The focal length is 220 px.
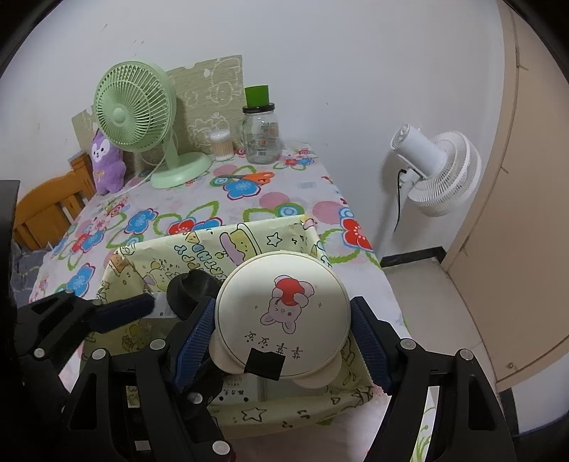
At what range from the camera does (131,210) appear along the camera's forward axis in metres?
0.405

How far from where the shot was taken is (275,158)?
49.0cm

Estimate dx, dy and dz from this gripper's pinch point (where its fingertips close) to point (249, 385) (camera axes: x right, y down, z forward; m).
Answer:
(-0.028, 0.077, 0.018)

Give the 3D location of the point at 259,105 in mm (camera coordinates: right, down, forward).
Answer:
(-49, -294, 399)

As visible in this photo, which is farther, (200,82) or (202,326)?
(200,82)

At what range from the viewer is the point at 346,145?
24.29 inches

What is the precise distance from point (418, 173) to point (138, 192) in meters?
0.768

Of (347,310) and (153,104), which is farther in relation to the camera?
(153,104)

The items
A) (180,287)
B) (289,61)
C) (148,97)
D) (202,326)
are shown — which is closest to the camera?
(202,326)

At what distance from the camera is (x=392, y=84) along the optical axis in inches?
18.61

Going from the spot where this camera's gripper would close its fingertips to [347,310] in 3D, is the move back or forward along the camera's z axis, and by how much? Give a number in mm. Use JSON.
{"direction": "back", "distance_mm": 20}

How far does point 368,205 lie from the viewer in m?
0.792

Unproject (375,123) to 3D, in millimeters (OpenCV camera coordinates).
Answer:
(291, -376, 568)

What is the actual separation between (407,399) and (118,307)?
166mm

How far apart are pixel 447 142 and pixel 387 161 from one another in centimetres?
23.9

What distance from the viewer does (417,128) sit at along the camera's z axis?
0.573 m

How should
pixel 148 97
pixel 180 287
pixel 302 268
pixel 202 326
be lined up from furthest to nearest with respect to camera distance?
pixel 148 97 > pixel 180 287 > pixel 302 268 > pixel 202 326

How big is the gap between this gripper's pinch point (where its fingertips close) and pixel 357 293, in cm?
14.0

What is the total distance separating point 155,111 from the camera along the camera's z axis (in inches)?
11.96

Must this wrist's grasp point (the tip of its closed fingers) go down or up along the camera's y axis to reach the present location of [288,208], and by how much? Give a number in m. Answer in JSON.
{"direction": "up", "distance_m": 0.095}

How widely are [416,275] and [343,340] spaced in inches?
48.73

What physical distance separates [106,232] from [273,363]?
464mm

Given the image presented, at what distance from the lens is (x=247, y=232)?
18.5 centimetres

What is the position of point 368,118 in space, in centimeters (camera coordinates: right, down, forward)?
(26.3, -38.5, 55.4)

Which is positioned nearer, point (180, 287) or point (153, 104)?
point (180, 287)

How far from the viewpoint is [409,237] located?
1.010 m

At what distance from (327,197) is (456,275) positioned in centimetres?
113.1
